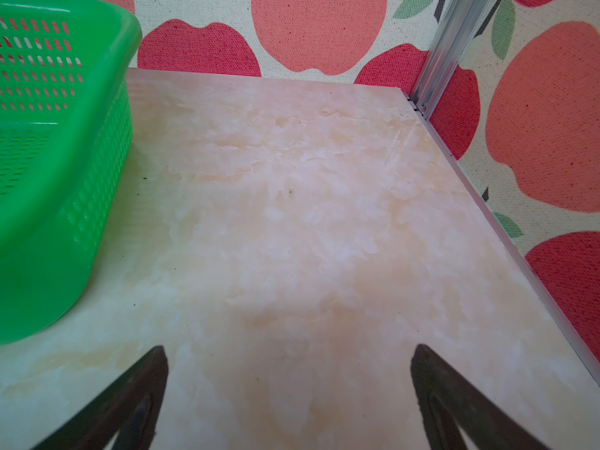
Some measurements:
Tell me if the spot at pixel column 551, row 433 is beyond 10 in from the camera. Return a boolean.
false
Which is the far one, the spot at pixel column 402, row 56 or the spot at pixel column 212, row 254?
the spot at pixel column 402, row 56
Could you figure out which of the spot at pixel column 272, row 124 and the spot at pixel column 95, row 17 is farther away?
the spot at pixel column 272, row 124
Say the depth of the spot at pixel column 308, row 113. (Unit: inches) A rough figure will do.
about 13 in
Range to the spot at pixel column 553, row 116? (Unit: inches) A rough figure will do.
about 11 in
